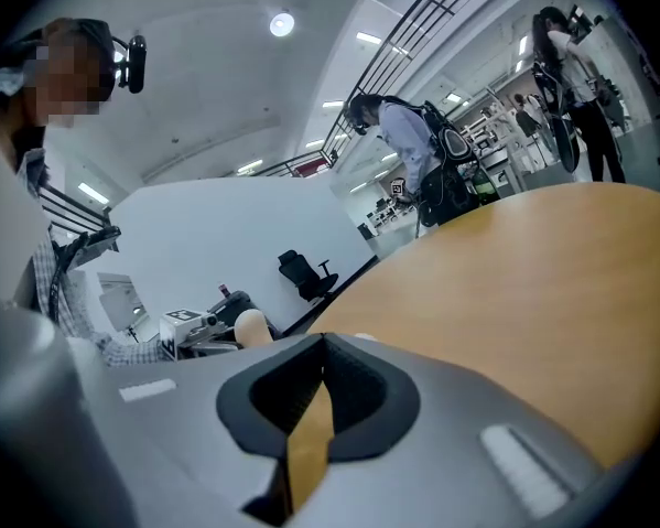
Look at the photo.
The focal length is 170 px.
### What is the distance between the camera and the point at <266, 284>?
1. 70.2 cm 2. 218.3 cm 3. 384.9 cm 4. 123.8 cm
2.

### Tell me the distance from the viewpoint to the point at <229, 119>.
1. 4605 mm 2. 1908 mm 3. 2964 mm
3.

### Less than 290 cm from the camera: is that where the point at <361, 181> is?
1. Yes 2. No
2.

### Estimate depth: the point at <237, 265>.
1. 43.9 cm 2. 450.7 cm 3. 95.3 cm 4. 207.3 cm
4.

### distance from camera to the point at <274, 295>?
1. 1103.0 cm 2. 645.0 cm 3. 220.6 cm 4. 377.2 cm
3.

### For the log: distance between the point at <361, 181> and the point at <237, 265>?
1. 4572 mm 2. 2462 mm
1.

